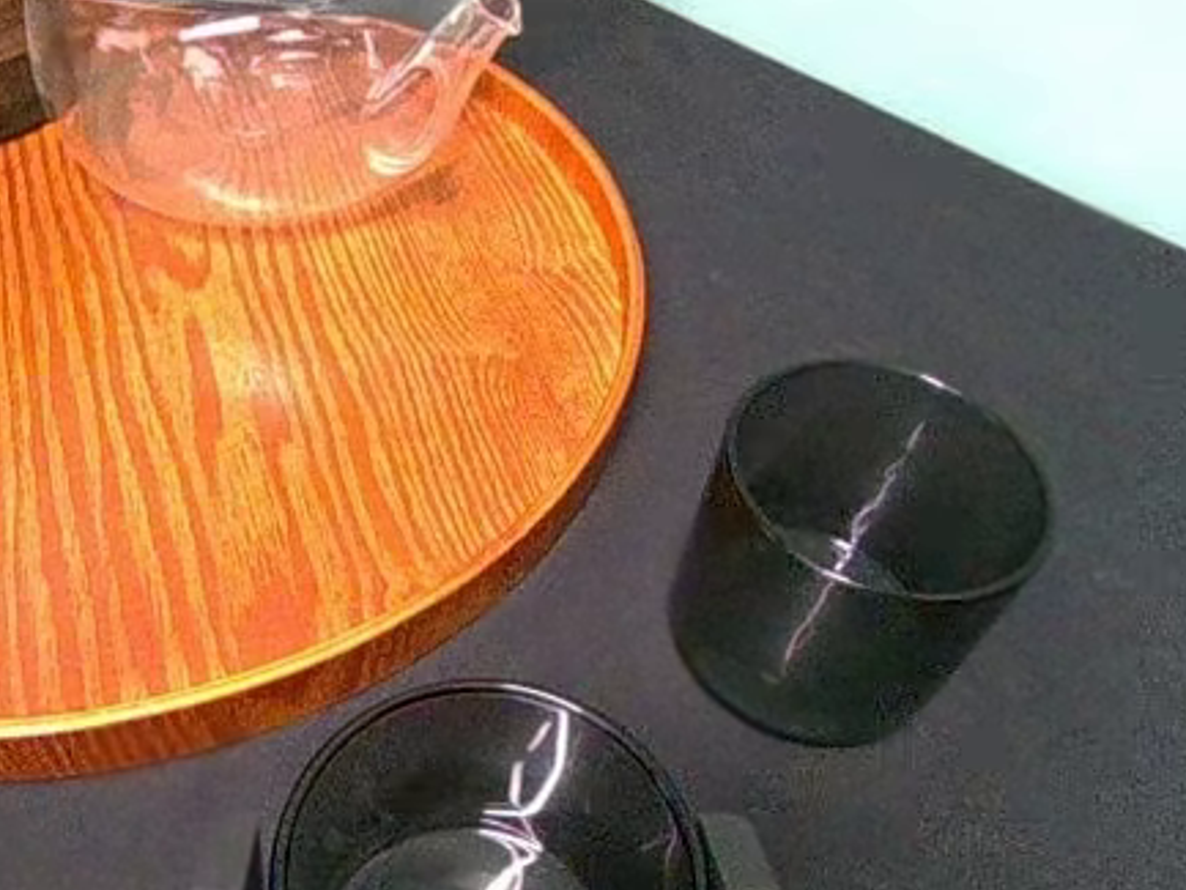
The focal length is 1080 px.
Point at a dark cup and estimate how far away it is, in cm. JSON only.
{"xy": [869, 527], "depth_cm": 26.4}
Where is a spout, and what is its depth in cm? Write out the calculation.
Location: (414, 108)
Endpoints: (414, 49), (464, 100)
Size in the image = √((464 − 414)² + (100 − 49)²) = 71 px
Actual size ≈ 2.0 cm
Distance from the camera = focal length × actual size / size in the image = 1080 × 2.0 / 71 = 30.4 cm
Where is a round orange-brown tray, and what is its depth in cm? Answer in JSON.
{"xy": [165, 480], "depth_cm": 27.7}
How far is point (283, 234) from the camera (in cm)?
34.4
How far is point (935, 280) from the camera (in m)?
0.344
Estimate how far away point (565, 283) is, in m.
0.331
